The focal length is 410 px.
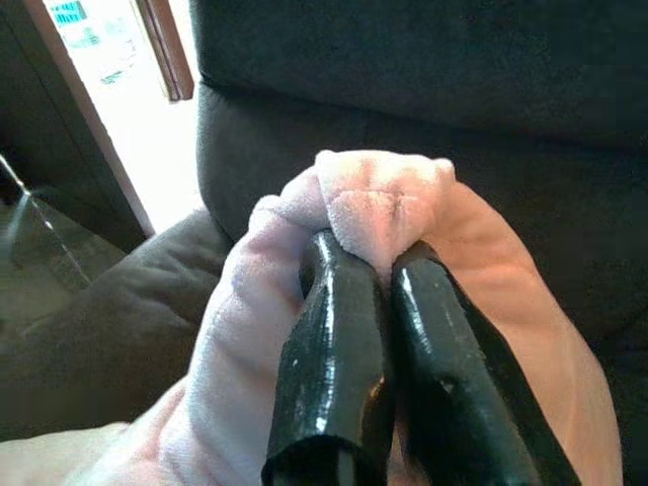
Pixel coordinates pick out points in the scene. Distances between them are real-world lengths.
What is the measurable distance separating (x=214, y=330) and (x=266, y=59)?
409 millimetres

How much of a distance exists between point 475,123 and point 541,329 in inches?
11.49

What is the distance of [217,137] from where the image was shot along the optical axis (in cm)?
52.8

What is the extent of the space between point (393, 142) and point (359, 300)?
1.189 feet

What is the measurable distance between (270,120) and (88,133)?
0.762 meters

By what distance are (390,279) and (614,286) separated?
14.45 inches

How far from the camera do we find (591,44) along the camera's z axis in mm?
286

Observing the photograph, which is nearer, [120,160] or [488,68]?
[488,68]

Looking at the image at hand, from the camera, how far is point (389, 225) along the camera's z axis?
0.082m

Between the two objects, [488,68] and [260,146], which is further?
[260,146]

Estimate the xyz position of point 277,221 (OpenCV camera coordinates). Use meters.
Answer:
(-0.011, -0.005, 0.104)

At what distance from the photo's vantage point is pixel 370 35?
0.362 metres

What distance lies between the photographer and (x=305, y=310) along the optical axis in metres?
0.068

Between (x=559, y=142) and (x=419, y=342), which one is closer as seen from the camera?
(x=419, y=342)

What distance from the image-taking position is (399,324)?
0.068 m

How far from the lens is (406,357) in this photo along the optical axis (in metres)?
0.063

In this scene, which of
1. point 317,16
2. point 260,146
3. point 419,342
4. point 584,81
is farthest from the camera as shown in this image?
point 260,146

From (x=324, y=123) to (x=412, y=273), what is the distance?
0.391 m

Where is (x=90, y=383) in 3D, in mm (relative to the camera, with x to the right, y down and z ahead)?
(-225, 138, 395)

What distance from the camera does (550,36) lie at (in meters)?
0.296

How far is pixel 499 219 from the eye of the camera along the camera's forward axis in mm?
134

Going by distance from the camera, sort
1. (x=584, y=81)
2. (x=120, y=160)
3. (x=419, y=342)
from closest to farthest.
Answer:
(x=419, y=342)
(x=584, y=81)
(x=120, y=160)

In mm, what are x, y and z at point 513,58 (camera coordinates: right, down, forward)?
(150, -143, 313)
